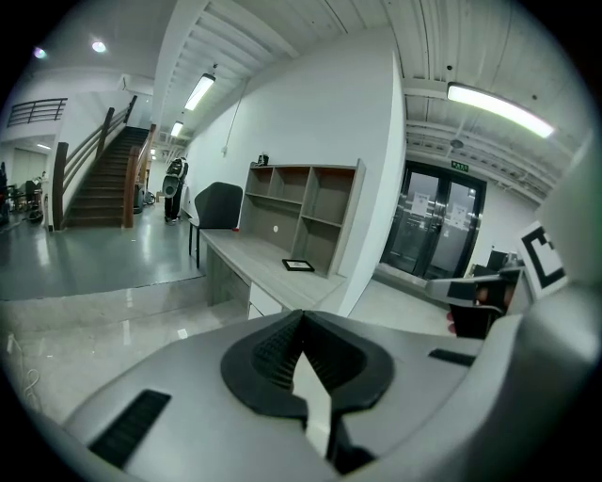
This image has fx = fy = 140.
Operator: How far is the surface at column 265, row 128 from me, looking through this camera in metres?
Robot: Maybe 1.13 meters.
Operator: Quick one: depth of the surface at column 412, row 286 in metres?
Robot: That's 2.49 meters.
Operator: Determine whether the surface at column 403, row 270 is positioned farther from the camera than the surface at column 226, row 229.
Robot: yes
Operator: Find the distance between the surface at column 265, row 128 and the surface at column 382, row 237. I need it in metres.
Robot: Roughly 1.66 meters in a straight line.
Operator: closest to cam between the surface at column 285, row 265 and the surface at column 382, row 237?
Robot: The surface at column 285, row 265 is in front.
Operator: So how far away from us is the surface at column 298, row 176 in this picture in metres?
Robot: The camera is 0.94 meters from the surface at column 298, row 176.
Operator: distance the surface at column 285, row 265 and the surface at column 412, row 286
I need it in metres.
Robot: Just about 3.16 meters.
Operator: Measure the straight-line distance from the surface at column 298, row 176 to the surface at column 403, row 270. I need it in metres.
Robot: It's about 3.11 meters.
